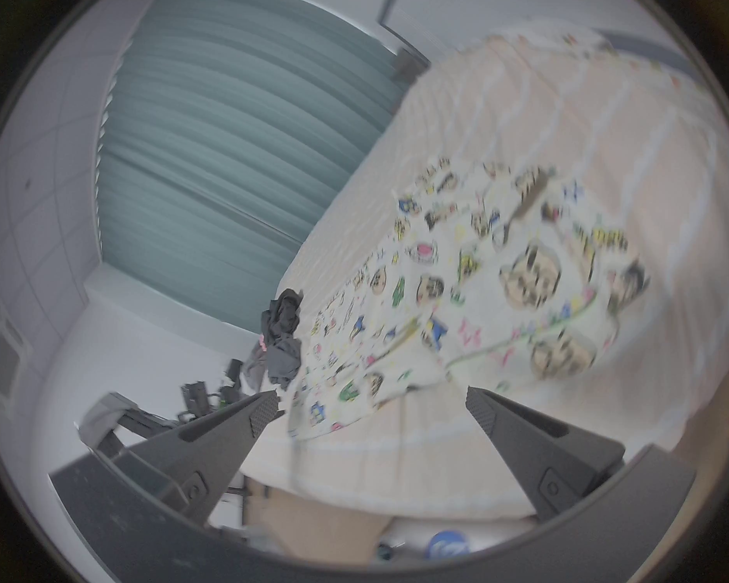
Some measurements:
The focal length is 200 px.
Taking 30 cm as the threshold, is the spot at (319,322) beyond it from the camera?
Yes.
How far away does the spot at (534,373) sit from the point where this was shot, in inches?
4.9 in from the camera.
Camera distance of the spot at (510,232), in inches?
7.3 in, roughly.
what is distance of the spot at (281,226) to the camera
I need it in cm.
Estimated at 166.7 cm.
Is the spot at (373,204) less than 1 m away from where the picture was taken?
Yes.
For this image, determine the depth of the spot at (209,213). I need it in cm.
Close to 143.7 cm.
